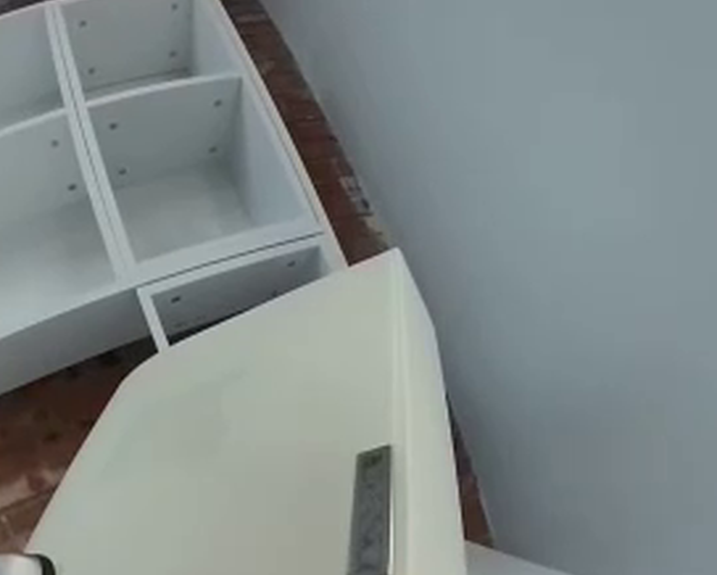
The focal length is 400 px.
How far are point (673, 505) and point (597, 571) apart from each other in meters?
0.27

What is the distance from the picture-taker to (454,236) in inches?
33.89

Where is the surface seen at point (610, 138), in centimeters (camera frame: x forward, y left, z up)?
(54.2, -34.4, 22.3)

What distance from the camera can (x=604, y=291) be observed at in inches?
23.41

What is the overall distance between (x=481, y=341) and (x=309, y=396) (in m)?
0.80

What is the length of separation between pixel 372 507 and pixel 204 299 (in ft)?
1.91

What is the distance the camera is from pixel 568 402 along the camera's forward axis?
0.68 m

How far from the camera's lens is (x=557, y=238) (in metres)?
0.65

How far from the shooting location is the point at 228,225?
836 millimetres

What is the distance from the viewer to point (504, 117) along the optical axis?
26.91 inches

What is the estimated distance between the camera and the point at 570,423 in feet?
2.24

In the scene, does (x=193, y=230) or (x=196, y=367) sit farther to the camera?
(x=193, y=230)

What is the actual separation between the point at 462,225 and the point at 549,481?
552 millimetres

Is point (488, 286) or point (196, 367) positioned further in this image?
point (488, 286)

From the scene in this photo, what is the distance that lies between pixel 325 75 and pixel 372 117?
0.767 feet

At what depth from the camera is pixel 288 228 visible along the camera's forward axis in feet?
2.01

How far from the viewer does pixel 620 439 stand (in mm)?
592

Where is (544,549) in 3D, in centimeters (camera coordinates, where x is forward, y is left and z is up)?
(76.5, -46.2, -57.2)

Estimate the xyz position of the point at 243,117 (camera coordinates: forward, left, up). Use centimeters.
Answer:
(72.2, 19.4, 31.2)

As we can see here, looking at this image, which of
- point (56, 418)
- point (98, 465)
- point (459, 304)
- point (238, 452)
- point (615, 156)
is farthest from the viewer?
point (459, 304)

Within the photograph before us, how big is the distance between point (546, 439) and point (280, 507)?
79.9 centimetres

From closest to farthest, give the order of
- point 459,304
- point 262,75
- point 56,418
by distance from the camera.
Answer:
point 56,418 < point 459,304 < point 262,75

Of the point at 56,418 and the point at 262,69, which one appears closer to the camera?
the point at 56,418
